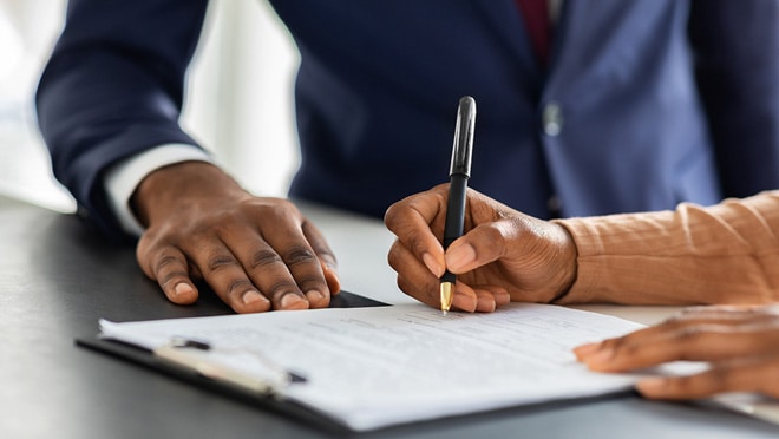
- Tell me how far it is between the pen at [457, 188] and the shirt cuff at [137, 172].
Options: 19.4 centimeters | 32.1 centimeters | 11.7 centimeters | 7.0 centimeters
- 32.1 centimeters
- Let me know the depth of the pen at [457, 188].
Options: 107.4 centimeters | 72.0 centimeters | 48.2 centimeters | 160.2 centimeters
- 107.4 centimeters
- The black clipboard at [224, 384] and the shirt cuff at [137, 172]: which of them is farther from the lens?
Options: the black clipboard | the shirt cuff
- the shirt cuff
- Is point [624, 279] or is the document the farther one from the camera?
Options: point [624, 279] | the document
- point [624, 279]
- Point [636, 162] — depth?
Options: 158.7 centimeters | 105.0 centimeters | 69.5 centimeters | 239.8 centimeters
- 158.7 centimeters
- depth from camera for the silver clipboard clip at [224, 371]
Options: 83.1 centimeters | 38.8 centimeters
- 83.1 centimeters
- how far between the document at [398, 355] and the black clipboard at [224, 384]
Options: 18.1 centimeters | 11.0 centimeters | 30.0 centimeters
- 11.0 centimeters
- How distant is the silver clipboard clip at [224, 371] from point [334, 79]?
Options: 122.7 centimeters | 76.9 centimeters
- 76.9 centimeters
